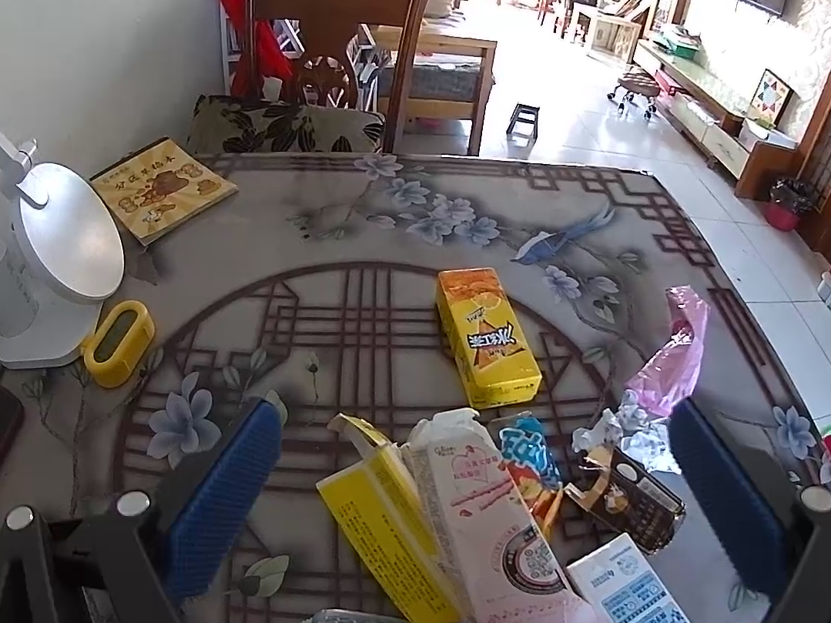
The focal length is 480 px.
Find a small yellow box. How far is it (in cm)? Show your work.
Position in the image: (494, 358)
Opposite edges: (450, 348), (519, 325)
Apparent span = sqrt((519 - 450)^2 + (348 - 325)^2) = 73 px
Actual span: about 6.3 cm
Distance from the camera = focal length * actual span / apparent span = 480 * 6.3 / 73 = 41.4 cm
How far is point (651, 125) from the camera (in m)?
3.078
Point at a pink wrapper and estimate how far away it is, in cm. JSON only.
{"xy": [665, 382], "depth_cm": 39.3}
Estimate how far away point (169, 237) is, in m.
0.484
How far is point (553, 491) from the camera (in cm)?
28.1
